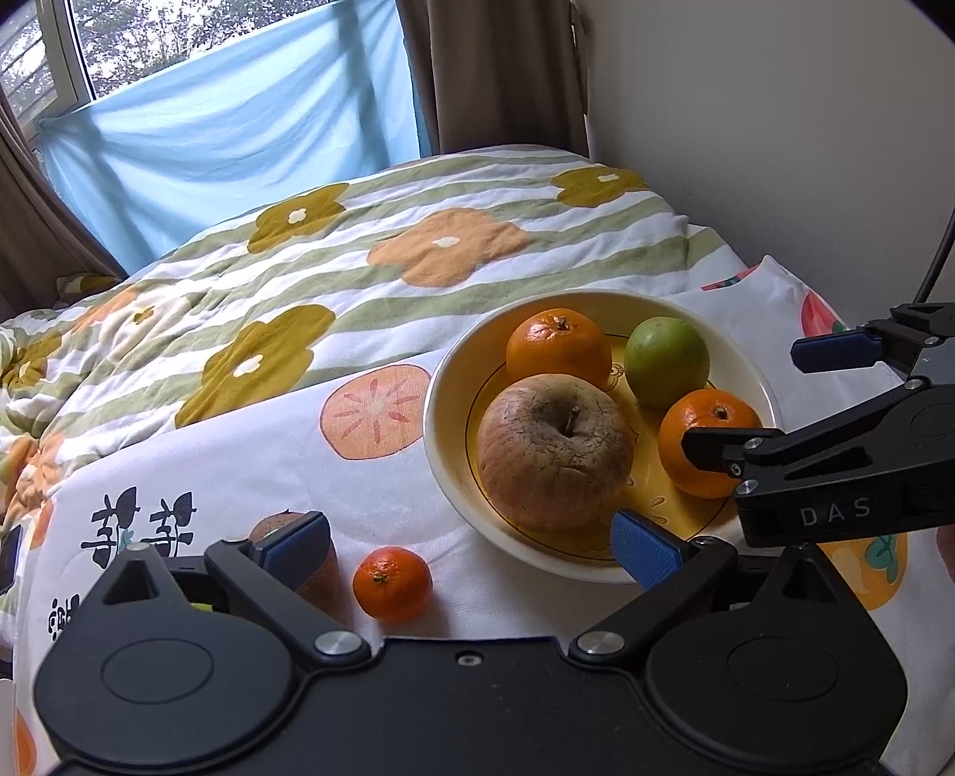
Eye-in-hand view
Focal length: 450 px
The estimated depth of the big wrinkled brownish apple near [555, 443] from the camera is 17.5 cm.
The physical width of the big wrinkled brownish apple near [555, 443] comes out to 6.7 cm.
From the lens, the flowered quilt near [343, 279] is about 73.9 cm away.
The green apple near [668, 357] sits 22.7 cm from the camera.
